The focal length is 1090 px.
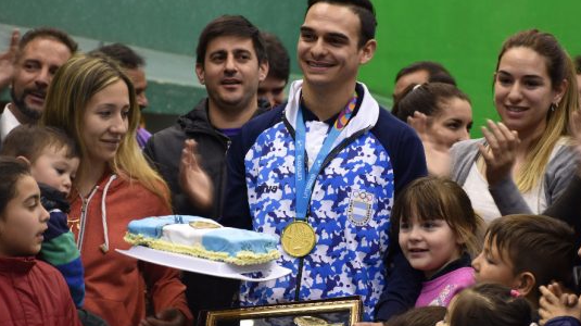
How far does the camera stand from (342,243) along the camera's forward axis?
12.6 feet

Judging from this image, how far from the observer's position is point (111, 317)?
417 centimetres

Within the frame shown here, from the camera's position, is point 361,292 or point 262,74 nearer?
point 361,292

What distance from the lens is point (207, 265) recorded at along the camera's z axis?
3665mm

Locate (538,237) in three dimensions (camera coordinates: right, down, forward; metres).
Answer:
(0.83, 0.25, 3.61)

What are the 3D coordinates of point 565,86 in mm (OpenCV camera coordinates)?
(1141, -318, 4494)

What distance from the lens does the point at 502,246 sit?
3656 mm

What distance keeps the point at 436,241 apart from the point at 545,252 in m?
0.44

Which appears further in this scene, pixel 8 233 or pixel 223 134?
pixel 223 134

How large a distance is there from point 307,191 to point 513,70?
116cm

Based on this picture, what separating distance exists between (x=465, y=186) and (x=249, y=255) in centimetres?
128

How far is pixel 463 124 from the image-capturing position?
5.53m

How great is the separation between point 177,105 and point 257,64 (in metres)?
3.26

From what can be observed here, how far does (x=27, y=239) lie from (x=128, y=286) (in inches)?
27.3

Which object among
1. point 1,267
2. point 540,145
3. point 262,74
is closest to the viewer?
point 1,267

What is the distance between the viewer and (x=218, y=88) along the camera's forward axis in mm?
5213

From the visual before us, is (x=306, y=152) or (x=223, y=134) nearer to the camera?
(x=306, y=152)

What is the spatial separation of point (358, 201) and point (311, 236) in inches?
8.3

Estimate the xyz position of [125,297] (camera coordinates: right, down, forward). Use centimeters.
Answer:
(-64, 52, 424)

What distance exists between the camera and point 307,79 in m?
4.02

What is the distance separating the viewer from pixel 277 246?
3855mm

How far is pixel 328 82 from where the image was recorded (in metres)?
3.99

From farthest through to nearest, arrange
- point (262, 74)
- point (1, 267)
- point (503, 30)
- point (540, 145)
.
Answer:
point (503, 30)
point (262, 74)
point (540, 145)
point (1, 267)
